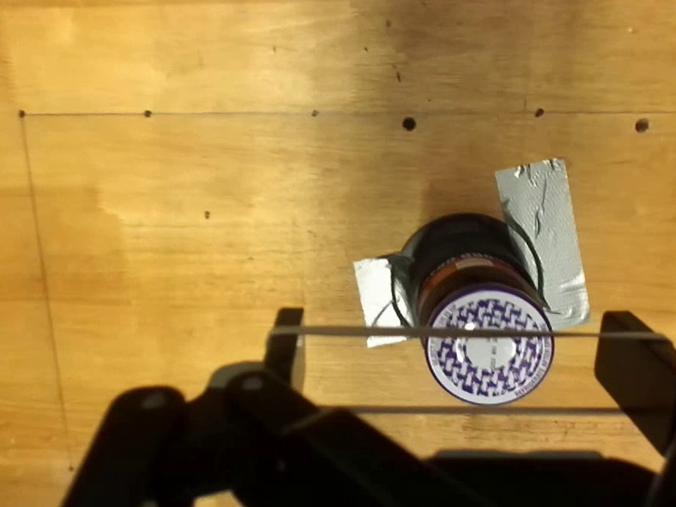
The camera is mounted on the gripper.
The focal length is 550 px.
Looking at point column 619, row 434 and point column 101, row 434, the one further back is point column 619, row 434.
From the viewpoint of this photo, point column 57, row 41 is 42.2cm away.
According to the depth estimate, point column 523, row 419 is 44.1cm from the camera.
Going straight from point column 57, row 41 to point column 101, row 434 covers 41.3cm.
